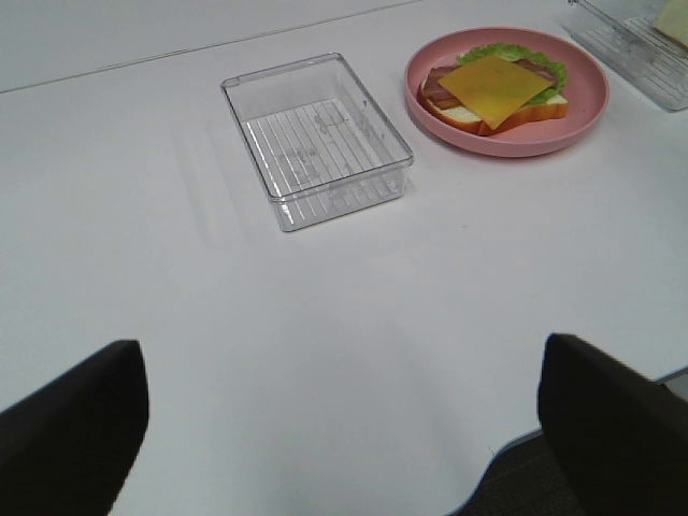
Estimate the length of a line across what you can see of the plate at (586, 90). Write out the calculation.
Physical size ≈ 20.6 cm
Edges: (405, 91), (608, 91)
Size in the image = 608 - 405 = 203 px
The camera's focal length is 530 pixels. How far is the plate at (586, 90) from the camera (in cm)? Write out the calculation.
Depth = focal length * physical size / size in the image = 530 * 20.6 / 203 = 53.8 cm
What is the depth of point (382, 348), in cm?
39.7
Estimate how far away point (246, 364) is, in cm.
39.3
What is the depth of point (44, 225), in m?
0.49
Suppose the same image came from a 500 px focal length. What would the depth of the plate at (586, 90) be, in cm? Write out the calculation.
Depth = focal length * physical size / size in the image = 500 * 20.6 / 203 = 50.7 cm
